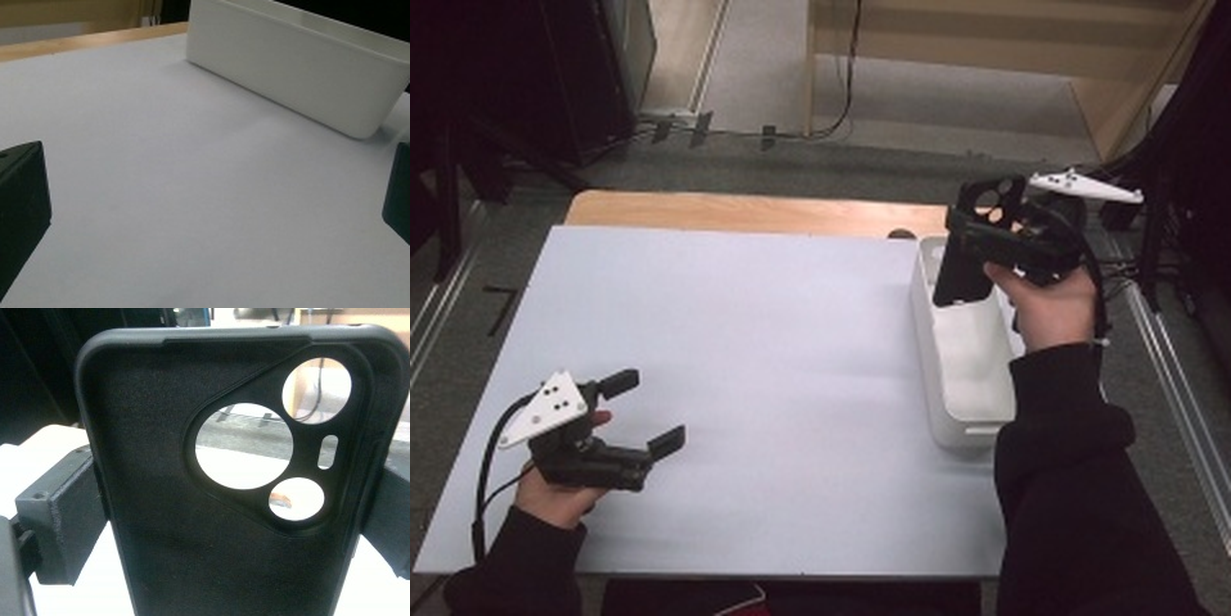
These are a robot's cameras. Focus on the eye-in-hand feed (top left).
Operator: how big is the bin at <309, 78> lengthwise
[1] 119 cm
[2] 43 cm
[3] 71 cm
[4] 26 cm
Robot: 4
